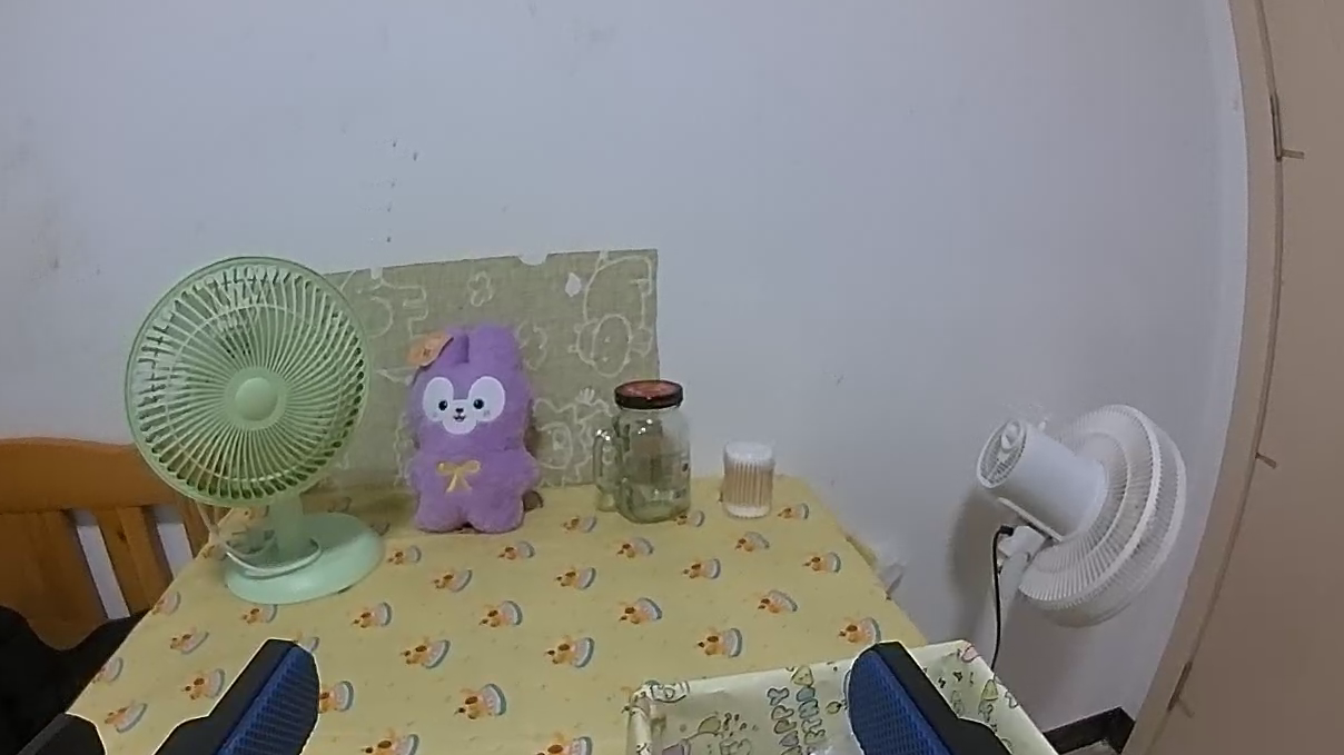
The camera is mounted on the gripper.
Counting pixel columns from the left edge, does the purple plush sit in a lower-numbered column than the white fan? yes
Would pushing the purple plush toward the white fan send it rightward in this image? yes
